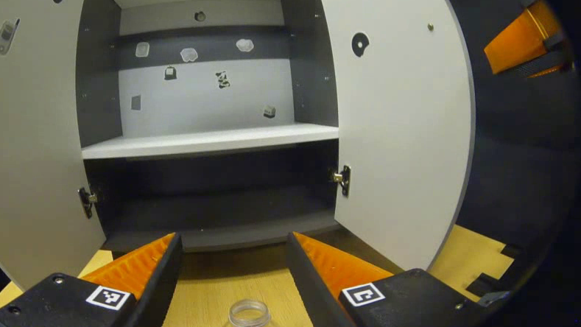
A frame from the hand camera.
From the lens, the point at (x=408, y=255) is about 0.271 m away.
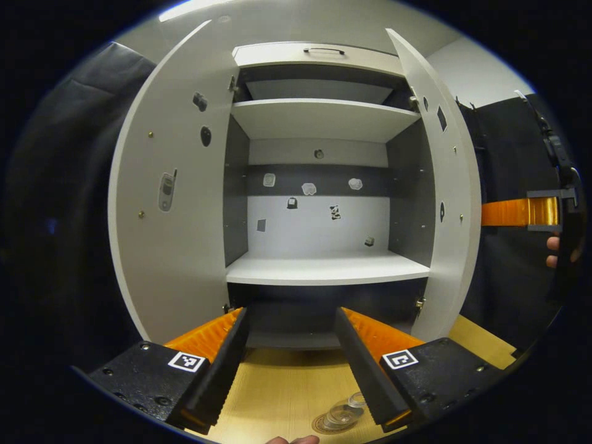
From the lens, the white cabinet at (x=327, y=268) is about 0.467 m away.
